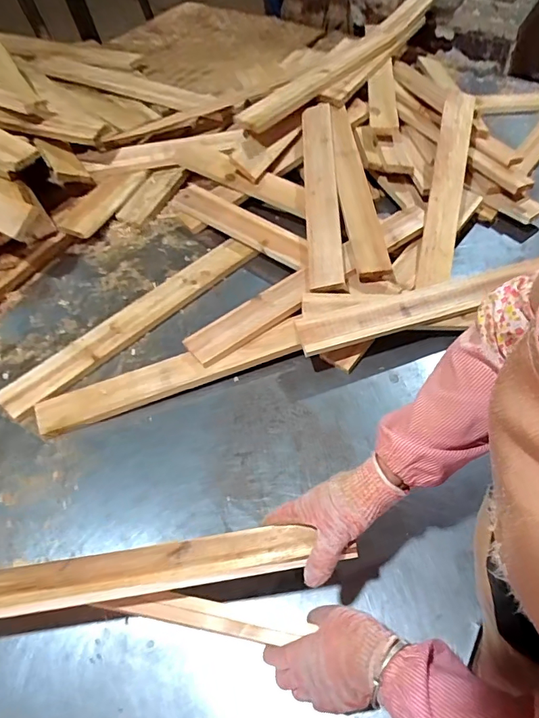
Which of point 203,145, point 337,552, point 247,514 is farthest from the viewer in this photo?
point 203,145

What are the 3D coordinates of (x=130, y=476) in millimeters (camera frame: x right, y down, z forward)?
(-183, 179, 666)

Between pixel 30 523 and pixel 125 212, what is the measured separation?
609mm

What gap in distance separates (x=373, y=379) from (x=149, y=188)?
616mm

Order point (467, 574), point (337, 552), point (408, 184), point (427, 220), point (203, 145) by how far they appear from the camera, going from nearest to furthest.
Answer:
point (337, 552), point (467, 574), point (427, 220), point (408, 184), point (203, 145)

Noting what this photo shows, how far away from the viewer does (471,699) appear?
10.99 inches

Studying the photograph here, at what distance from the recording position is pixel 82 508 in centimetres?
64.6

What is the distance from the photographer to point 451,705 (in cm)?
28.6

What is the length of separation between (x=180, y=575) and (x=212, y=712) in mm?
172

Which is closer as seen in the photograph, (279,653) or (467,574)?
(279,653)

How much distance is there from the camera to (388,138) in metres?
0.925

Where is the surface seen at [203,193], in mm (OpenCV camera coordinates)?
(-97, -299, 964)

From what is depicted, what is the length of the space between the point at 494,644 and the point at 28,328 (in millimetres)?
854

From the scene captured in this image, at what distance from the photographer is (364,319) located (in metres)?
0.688

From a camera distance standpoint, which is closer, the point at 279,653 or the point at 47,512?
the point at 279,653

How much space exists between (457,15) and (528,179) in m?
0.479

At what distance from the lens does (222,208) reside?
932mm

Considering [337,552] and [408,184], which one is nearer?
[337,552]

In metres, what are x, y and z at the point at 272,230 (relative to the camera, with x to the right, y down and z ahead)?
(0.029, -0.220, 0.872)

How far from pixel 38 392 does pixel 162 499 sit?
26.9 centimetres

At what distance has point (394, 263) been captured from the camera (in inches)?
31.00

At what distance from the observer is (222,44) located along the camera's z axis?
1.348 metres

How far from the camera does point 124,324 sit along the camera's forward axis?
820 mm
